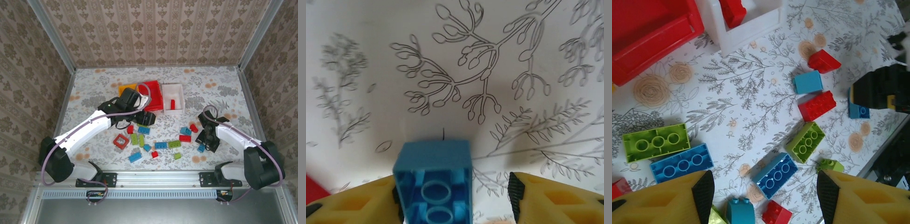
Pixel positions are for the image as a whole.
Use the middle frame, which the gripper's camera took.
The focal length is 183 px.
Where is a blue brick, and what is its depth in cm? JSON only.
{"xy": [432, 186], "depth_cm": 7.9}
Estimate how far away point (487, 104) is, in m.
0.085
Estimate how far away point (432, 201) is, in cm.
7.8
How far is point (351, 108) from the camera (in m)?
0.085
